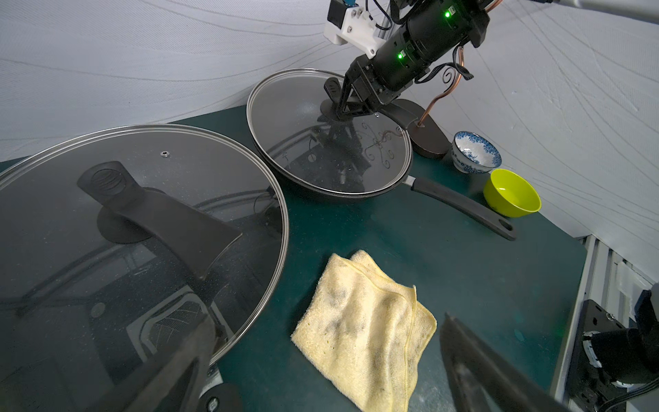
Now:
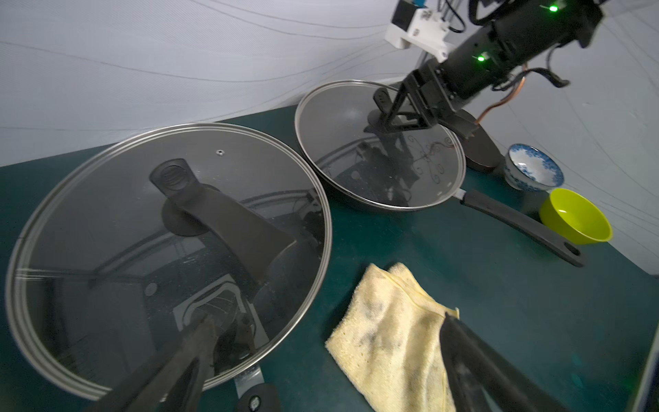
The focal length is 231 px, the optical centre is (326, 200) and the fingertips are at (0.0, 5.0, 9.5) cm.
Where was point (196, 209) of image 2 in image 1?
[134, 213]
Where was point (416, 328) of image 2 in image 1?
[378, 309]
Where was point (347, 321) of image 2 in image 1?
[311, 311]
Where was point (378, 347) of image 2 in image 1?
[343, 333]
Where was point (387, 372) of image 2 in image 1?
[352, 355]
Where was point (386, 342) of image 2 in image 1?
[351, 326]
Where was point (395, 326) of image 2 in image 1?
[358, 310]
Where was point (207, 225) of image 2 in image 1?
[145, 228]
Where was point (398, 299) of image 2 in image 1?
[360, 285]
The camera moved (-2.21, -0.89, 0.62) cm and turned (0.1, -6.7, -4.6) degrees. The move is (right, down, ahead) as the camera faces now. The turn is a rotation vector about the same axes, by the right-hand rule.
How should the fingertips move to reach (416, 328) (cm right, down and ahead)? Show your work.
In image 1: (378, 309)
Lens distortion: small
Corrected for the turn = (378, 309) rotated by (-0.1, 6.7, 4.6) degrees = (398, 318)
Shift in x = 398 - 416 = -18 px
Pixels from centre = 398 - 326 = 72 px
Depth = (focal length * move right - pixels from centre * move ahead) / shift = (231 * (-2.21) - 72 * 0.62) / (-18) = (-510.51 - 44.64) / (-18) = -555.15 / (-18) = 30.8 cm
Right of the camera: about 12.0 cm
Down from the camera: about 16.0 cm
Offset = (right, down, depth) - fingertips = (12.0, 16.0, 30.8) - (0.0, 5.0, 9.5) = (12.0, 11.0, 21.3) cm
Would the fingertips close on that exact spot? no
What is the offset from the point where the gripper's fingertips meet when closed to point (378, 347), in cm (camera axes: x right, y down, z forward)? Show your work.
In image 1: (343, 333)
Lens distortion: small
Corrected for the turn = (343, 333) rotated by (-0.1, 6.7, 4.6) degrees = (360, 337)
Shift in x = 360 - 378 = -18 px
Pixels from centre = 360 - 326 = 34 px
Depth = (focal length * move right - pixels from centre * move ahead) / shift = (231 * (-2.21) - 34 * 0.62) / (-18) = (-510.51 - 21.08) / (-18) = -531.59 / (-18) = 29.5 cm
Right of the camera: about 6.7 cm
Down from the camera: about 17.7 cm
Offset = (right, down, depth) - fingertips = (6.7, 17.7, 29.5) - (0.0, 5.0, 9.5) = (6.7, 12.7, 20.0) cm
Would the fingertips close on that exact spot? no
